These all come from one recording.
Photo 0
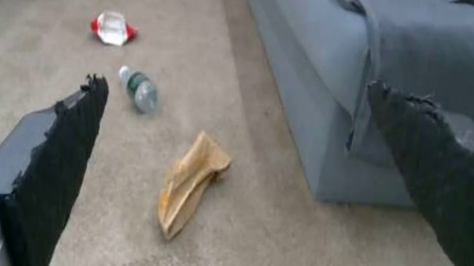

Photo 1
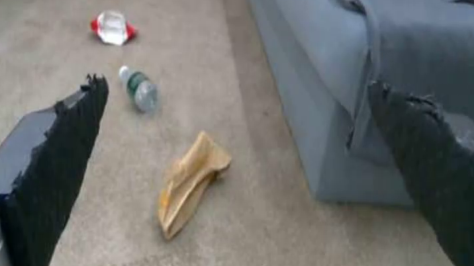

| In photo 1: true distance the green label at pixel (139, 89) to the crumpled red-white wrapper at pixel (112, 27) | 381 millimetres |
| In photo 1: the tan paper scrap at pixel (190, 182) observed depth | 610 millimetres |
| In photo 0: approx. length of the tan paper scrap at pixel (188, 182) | 180 millimetres |
